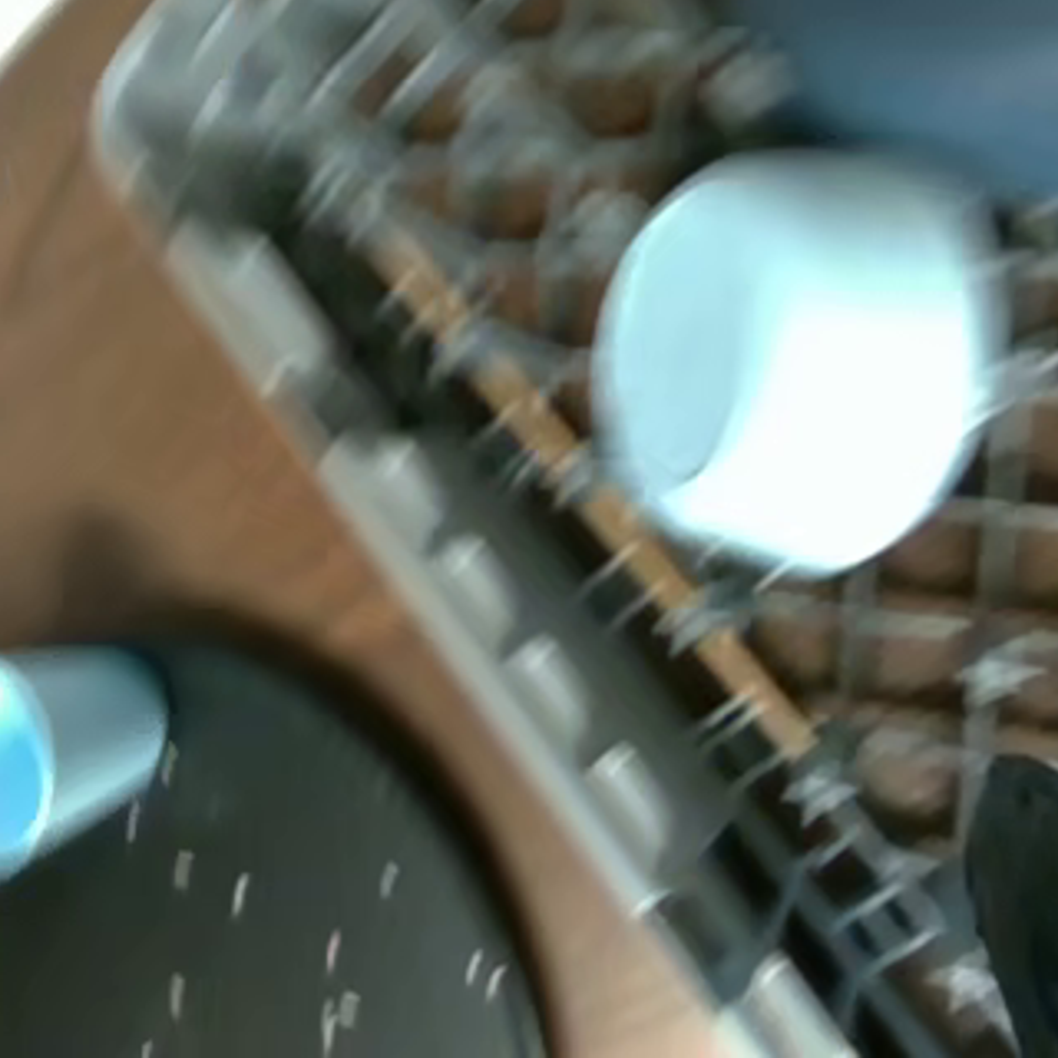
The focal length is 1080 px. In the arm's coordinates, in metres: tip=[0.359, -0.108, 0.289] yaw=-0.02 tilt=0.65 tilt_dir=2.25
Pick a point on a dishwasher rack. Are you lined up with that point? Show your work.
Dishwasher rack: pixel (428, 77)
Spot straight below the gripper: (808, 608)
Gap right in the picture ~ -0.137 m
Gap up in the picture ~ 0.200 m
Picture right, in the arm's axes = (cos(yaw), sin(yaw)) = (cos(-0.02), sin(-0.02)) = (1.000, -0.020)
Picture up, in the arm's axes = (-sin(yaw), cos(yaw)) = (0.020, 1.000)
Move = gap right * picture right + gap up * picture up = -0.137 * (1.000, -0.020) + 0.200 * (0.020, 1.000) = (-0.133, 0.203) m
Goal = tip + move = (0.359, -0.108) + (-0.133, 0.203) = (0.226, 0.095) m
Length of the move = sqrt((-0.133)**2 + 0.203**2) = 0.243 m
Lined up (within 0.02 m)? 0.243 >= 0.02, so no
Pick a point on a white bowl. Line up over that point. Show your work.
White bowl: pixel (805, 309)
Spot straight below the gripper: (808, 608)
Gap right in the picture ~ 0.012 m
Gap up in the picture ~ 0.078 m
Picture right, in the arm's axes = (cos(yaw), sin(yaw)) = (cos(-0.02), sin(-0.02)) = (1.000, -0.020)
Picture up, in the arm's axes = (-sin(yaw), cos(yaw)) = (0.020, 1.000)
Move = gap right * picture right + gap up * picture up = 0.012 * (1.000, -0.020) + 0.078 * (0.020, 1.000) = (0.014, 0.078) m
Goal = tip + move = (0.359, -0.108) + (0.014, 0.078) = (0.373, -0.030) m
Length of the move = sqrt(0.014**2 + 0.078**2) = 0.079 m
Already lined up (within 0.02 m)? 0.079 >= 0.02, so no
